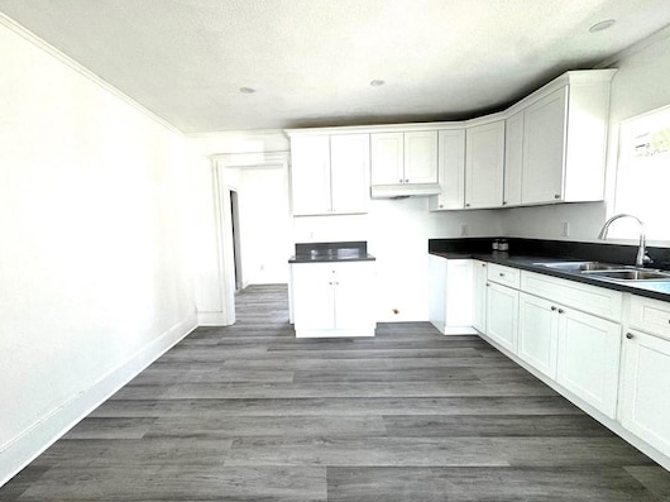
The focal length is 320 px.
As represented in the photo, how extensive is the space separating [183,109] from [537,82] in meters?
3.31

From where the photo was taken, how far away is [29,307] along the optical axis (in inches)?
67.0

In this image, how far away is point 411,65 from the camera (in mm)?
2525

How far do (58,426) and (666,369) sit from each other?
339cm

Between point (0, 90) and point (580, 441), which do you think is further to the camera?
point (580, 441)

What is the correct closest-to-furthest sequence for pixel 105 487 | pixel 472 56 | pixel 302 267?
pixel 105 487 → pixel 472 56 → pixel 302 267

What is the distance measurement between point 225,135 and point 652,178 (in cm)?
403

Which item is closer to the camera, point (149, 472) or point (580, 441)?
point (149, 472)

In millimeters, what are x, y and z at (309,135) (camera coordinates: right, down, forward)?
(-327, -1315, 3704)

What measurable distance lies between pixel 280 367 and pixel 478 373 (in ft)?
5.63

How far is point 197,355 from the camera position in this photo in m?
3.13

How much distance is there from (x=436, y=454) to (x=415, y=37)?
2.52 meters

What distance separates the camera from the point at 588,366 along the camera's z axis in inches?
84.7

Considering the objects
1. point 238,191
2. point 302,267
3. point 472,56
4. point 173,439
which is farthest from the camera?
point 238,191

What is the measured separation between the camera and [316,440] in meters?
1.90

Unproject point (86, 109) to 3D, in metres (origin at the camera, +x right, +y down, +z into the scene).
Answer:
(-1.85, -1.05, 2.24)

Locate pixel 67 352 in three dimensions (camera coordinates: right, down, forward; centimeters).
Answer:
(-179, 68, 197)

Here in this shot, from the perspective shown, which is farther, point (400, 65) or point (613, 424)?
point (400, 65)

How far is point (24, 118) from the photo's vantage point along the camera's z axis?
173 centimetres

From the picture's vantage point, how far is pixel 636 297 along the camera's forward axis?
6.03 ft

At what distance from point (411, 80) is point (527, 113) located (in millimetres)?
1214

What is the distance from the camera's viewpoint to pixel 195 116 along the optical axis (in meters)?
3.35

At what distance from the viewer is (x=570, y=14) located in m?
2.05
